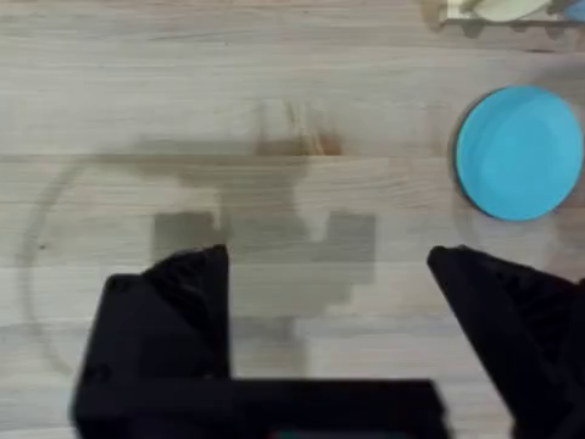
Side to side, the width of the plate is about 11.7 centimetres.
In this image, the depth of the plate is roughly 38.6 centimetres.
